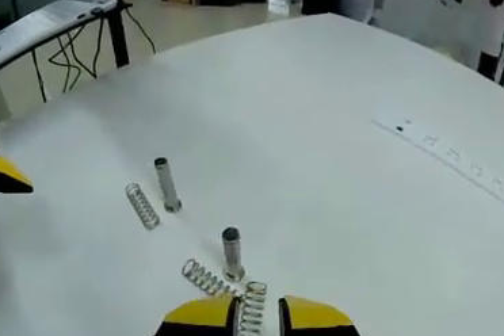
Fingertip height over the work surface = 8 centimetres
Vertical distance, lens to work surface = 21 centimetres
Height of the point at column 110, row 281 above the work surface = 0 centimetres
